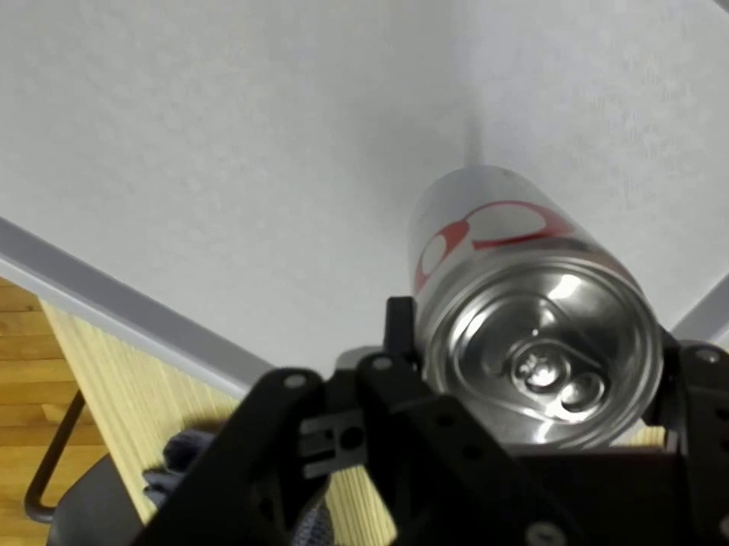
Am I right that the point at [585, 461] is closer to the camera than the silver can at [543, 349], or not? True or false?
true
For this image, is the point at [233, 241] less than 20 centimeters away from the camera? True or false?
false
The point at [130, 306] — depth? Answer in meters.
Maybe 0.297 meters.
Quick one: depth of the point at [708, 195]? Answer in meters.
Depth: 0.251 meters.
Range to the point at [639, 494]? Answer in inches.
Somewhere near 3.2 inches.
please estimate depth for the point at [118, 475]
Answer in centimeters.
76.8 centimeters.
